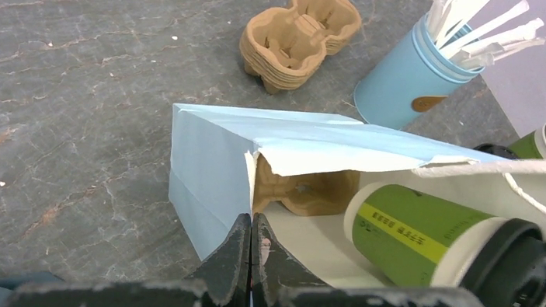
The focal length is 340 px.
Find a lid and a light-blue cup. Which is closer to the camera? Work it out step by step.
Lid: pixel (512, 270), depth ~ 17.7 cm
Light-blue cup: pixel (414, 78), depth ~ 45.4 cm
Depths: 17.7 < 45.4
Closer to the camera: lid
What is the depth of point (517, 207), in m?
0.21
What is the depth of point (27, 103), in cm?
37.7
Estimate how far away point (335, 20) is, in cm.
54.1
